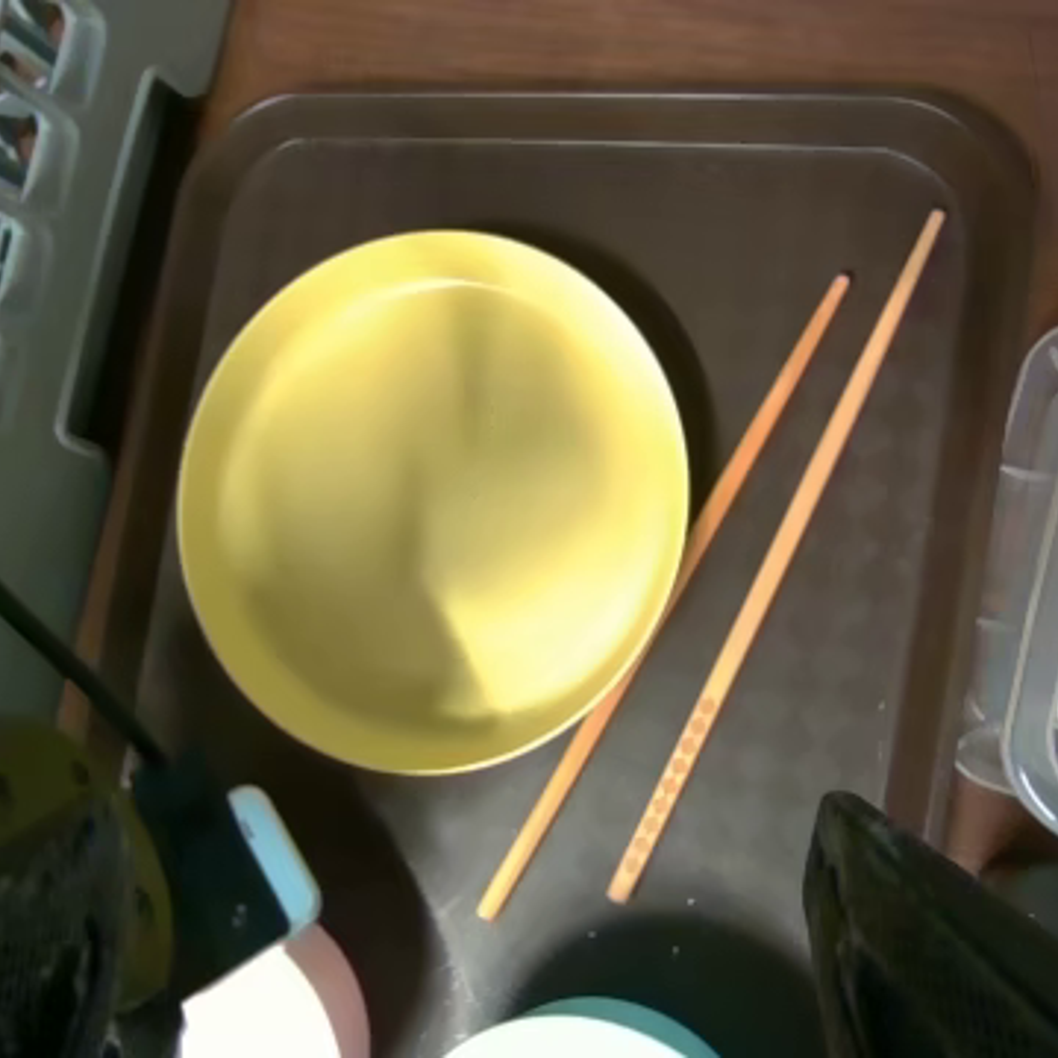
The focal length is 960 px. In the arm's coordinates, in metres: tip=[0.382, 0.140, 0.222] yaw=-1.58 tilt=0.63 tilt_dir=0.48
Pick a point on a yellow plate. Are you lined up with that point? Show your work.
Yellow plate: pixel (436, 480)
Spot straight below the gripper: (687, 715)
Offset right in the picture ≈ -0.086 m
Offset up in the picture ≈ 0.080 m
Picture right, in the arm's axes = (cos(yaw), sin(yaw)) = (cos(-1.58), sin(-1.58)) = (-0.009, -1.000)
Picture up, in the arm's axes = (-sin(yaw), cos(yaw)) = (1.000, -0.009)
Move = offset right × picture right + offset up × picture up = -0.086 × (-0.009, -1.000) + 0.080 × (1.000, -0.009) = (0.081, 0.085) m
Goal = tip + move = (0.382, 0.140) + (0.081, 0.085) = (0.463, 0.225) m
Length of the move = √(0.081² + 0.085²) = 0.117 m
Lined up (within 0.02 m)? 0.117 ≥ 0.02, so no
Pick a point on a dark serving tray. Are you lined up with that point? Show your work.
Dark serving tray: pixel (709, 201)
Spot straight below the gripper: (687, 715)
Offset right in the picture ≈ 0.011 m
Offset up in the picture ≈ 0.171 m
Picture right, in the arm's axes = (cos(yaw), sin(yaw)) = (cos(-1.58), sin(-1.58)) = (-0.009, -1.000)
Picture up, in the arm's axes = (-sin(yaw), cos(yaw)) = (1.000, -0.009)
Move = offset right × picture right + offset up × picture up = 0.011 × (-0.009, -1.000) + 0.171 × (1.000, -0.009) = (0.171, -0.013) m
Goal = tip + move = (0.382, 0.140) + (0.171, -0.013) = (0.553, 0.127) m
Length of the move = √(0.171² + (-0.013)²) = 0.171 m
Lined up (within 0.02 m)? 0.171 ≥ 0.02, so no
